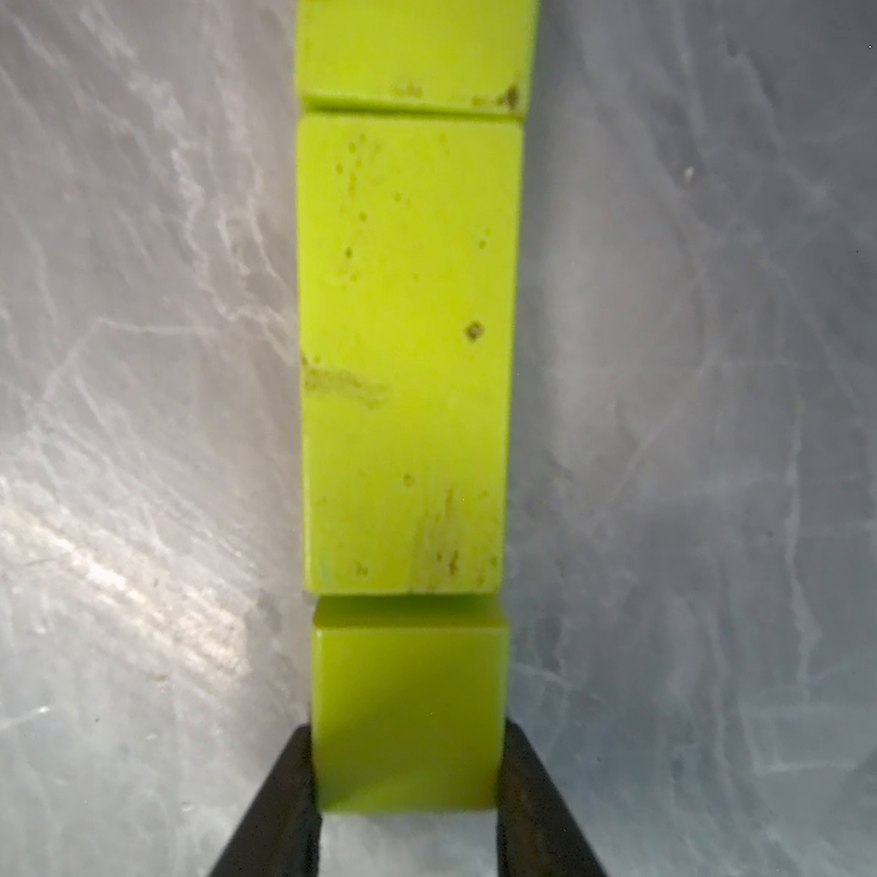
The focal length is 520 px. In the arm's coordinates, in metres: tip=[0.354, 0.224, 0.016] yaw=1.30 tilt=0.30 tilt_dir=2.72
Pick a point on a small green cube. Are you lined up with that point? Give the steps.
Small green cube: pixel (411, 711)
Spot straight below the gripper: (412, 753)
Offset right in the picture ≈ 0.000 m
Offset up in the picture ≈ 0.016 m
Picture right, in the arm's axes = (cos(yaw), sin(yaw)) = (cos(1.30), sin(1.30)) = (0.267, 0.964)
Picture up, in the arm's axes = (-sin(yaw), cos(yaw)) = (-0.964, 0.267)
Move = offset right × picture right + offset up × picture up = 0.000 × (0.267, 0.964) + 0.016 × (-0.964, 0.267) = (-0.015, 0.004) m
New position = tip + move = (0.354, 0.224) + (-0.015, 0.004) = (0.339, 0.228) m
Length of the move = √((-0.015)² + 0.004²) = 0.016 m
Lined up (within 0.02 m)? 0.016 < 0.02, so yes
